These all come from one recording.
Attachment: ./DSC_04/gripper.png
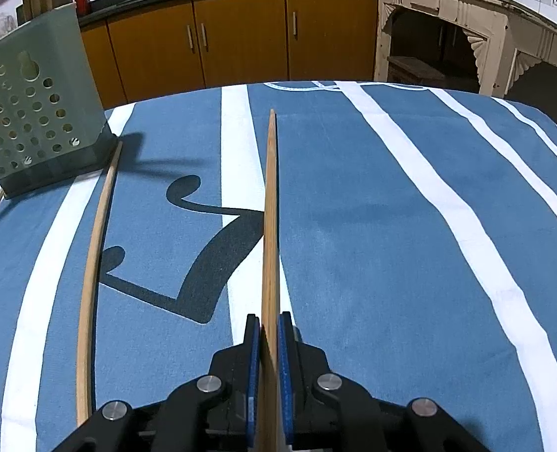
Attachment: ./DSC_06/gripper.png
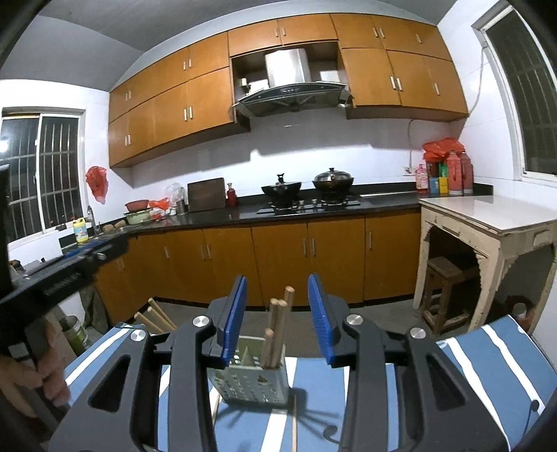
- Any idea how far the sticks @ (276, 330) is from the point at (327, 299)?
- 5.3 in
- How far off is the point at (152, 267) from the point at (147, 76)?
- 76.1 in
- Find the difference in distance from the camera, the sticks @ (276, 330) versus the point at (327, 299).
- 4.3 in
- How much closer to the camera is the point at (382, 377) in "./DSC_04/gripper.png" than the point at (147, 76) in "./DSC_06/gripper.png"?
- 54.1 in
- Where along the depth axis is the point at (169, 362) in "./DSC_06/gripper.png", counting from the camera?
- 2.5 in
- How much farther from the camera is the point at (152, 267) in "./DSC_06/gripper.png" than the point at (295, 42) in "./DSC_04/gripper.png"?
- 21.5 in
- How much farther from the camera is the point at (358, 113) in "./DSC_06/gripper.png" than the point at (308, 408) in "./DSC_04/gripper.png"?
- 55.2 in
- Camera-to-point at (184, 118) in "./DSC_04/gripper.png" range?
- 10.7 in
